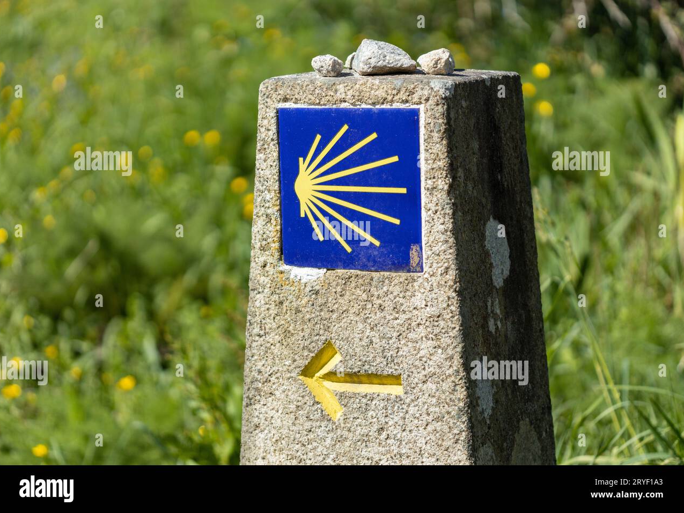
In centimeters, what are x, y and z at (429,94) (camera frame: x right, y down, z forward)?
(19, -35, 180)

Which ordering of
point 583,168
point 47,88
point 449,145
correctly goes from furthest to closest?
point 47,88 → point 583,168 → point 449,145

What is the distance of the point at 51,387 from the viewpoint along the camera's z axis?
10.7ft

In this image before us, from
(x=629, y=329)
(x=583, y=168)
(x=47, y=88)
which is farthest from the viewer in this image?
(x=47, y=88)

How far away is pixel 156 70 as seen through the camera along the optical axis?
475 centimetres

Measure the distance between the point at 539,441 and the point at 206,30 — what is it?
3.68m

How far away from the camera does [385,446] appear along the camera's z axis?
77.4 inches

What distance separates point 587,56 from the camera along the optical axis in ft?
15.2

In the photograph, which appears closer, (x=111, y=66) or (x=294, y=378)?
(x=294, y=378)

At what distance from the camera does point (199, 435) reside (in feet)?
8.58

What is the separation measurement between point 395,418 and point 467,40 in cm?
355

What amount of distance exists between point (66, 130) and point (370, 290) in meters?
3.01

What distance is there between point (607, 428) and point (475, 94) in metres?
1.34

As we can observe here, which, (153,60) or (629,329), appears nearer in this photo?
(629,329)

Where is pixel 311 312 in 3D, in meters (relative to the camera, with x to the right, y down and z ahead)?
(-0.07, 0.13, 2.00)

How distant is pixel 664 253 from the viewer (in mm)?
3392

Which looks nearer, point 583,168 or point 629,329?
point 629,329

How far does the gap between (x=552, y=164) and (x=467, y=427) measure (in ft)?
6.77

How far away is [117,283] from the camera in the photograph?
147 inches

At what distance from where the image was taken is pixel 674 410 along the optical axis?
8.55 feet

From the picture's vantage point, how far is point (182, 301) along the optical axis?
11.9 ft

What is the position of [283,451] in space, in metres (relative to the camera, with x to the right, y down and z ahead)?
(-0.15, 0.48, 2.07)

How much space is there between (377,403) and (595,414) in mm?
1177
